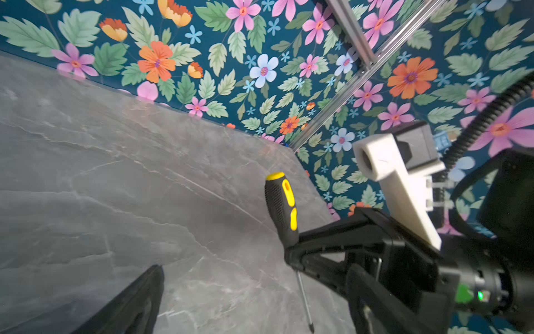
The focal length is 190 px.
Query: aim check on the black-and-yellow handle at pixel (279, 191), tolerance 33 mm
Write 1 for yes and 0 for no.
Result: 1
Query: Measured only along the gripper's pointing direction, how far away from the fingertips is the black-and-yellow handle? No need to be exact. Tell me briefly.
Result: Estimated 70 mm.
